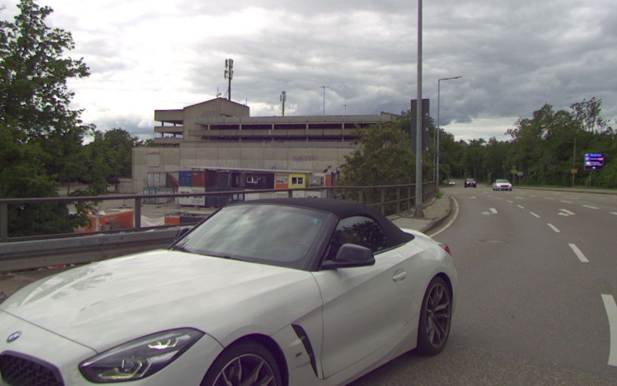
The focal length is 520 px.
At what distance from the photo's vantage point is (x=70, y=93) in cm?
1771

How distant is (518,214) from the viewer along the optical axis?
21.8 meters

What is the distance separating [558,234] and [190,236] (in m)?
12.5

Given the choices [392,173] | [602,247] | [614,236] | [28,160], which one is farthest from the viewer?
[392,173]

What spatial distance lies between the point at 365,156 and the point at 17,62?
25508 millimetres

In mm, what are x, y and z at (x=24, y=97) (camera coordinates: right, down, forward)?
(-9874, -3212, 16893)

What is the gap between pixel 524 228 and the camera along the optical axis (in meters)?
16.1

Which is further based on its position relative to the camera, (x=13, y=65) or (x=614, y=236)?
(x=13, y=65)

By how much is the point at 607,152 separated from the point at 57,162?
8617 centimetres

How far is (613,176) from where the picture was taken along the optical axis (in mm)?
81239

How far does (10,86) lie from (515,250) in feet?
50.0

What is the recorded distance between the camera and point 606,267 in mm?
9096

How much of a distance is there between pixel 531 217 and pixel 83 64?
17.0 metres

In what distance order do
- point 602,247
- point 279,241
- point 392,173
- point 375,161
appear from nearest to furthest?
1. point 279,241
2. point 602,247
3. point 375,161
4. point 392,173

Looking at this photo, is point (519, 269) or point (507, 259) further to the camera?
point (507, 259)

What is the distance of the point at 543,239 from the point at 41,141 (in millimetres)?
15800

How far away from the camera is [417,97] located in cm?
1823

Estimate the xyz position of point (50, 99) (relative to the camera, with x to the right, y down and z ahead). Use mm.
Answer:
(-9872, -3461, 18796)

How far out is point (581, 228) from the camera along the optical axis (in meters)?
16.3

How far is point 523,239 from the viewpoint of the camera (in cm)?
1315

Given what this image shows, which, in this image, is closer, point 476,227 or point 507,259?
point 507,259

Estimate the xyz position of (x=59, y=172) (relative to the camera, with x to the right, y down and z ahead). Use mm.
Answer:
(-8895, -704, 17634)

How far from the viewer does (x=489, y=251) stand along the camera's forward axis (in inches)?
434
